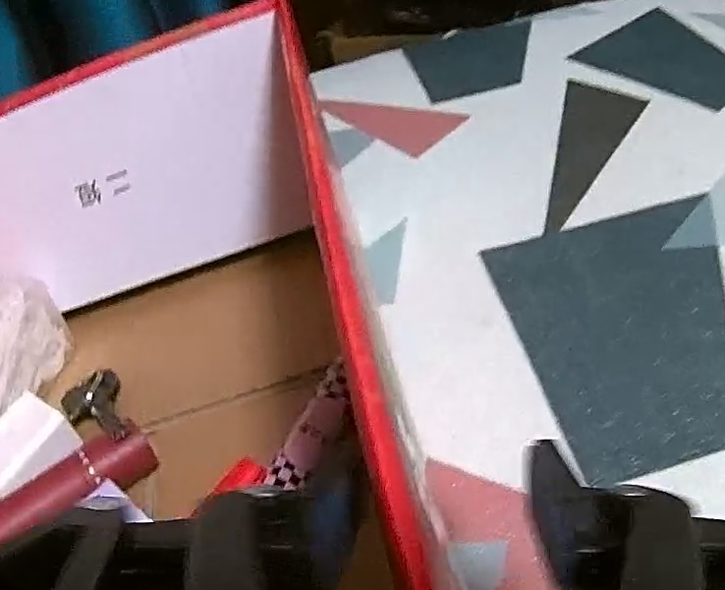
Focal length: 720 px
[request] I'd like the distance from the camera to the surface at column 402, row 109. (Unit: inches)
[reply] Approximately 18.3 in
[request] Estimate the true distance between the surface at column 100, row 391 and the surface at column 469, row 581. (Unit: inches)
[reply] Approximately 7.1 in
[request] Answer this for the image: the surface at column 639, row 128 closer to the camera than the surface at column 13, row 122? Yes or no?
[reply] No
[request] distance the surface at column 708, row 437 and the surface at column 402, row 109
(Unit: inches)
[reply] Approximately 11.8 in
